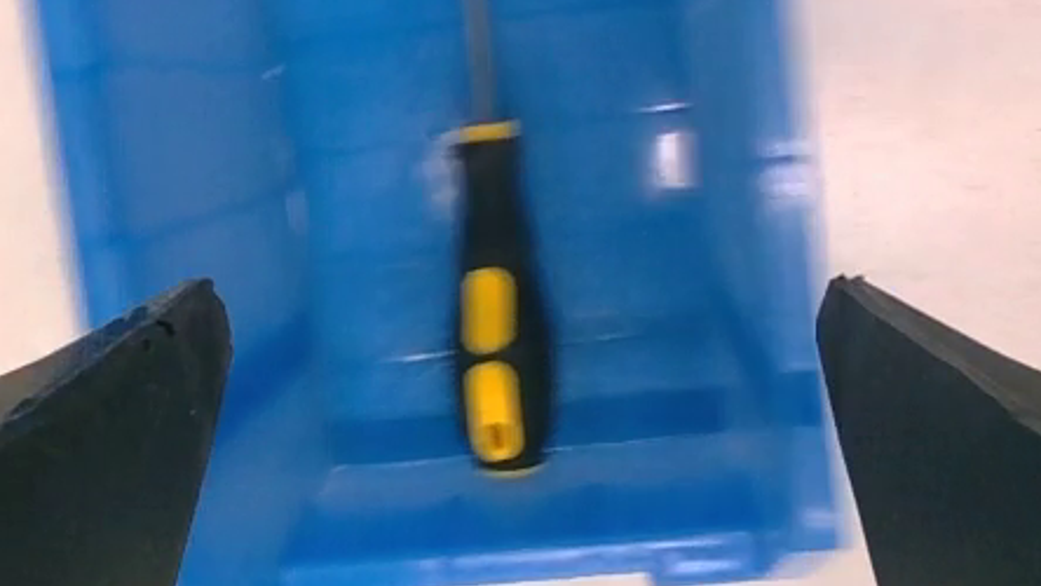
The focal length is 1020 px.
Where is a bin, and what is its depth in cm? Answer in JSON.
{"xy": [151, 125], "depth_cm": 23.6}
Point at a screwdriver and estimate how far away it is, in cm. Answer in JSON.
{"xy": [495, 317], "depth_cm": 29.1}
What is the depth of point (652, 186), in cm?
30.7
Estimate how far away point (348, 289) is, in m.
0.318
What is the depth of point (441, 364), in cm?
31.8
